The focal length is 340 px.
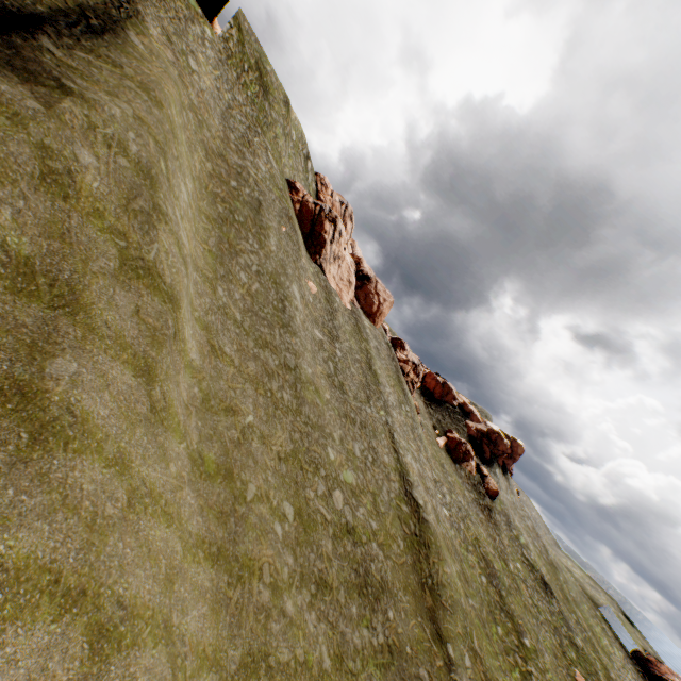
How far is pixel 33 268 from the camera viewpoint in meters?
9.59

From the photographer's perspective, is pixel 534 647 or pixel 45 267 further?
pixel 534 647

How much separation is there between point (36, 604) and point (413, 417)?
4485 cm

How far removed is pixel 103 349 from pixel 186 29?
37171 millimetres

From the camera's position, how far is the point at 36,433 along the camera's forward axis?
7.99m

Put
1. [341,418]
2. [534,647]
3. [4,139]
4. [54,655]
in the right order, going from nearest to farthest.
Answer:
[54,655] < [4,139] < [341,418] < [534,647]

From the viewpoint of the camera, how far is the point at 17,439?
302 inches

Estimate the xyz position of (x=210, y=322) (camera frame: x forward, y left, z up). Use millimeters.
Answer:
(19266, 7375, 993)

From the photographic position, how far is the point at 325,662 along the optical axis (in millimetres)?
16922

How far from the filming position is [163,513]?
11414 mm

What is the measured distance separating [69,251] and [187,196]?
11268 millimetres

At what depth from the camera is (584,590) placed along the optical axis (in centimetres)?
7600

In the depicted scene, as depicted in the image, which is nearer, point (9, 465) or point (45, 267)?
point (9, 465)

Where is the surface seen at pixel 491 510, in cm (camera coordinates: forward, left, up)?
(5541, -2450, -2762)

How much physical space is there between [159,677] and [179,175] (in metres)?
21.0

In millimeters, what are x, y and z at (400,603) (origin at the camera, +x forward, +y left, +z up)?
(24016, -4240, -18575)

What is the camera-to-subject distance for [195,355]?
1655 centimetres

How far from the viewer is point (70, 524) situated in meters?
8.08

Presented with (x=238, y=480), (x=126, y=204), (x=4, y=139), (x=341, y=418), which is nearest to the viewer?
(x=4, y=139)

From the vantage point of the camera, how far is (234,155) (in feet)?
107

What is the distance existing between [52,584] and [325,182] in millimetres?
68836

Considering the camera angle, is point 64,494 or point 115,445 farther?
point 115,445

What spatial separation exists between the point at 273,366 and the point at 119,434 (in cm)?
1410
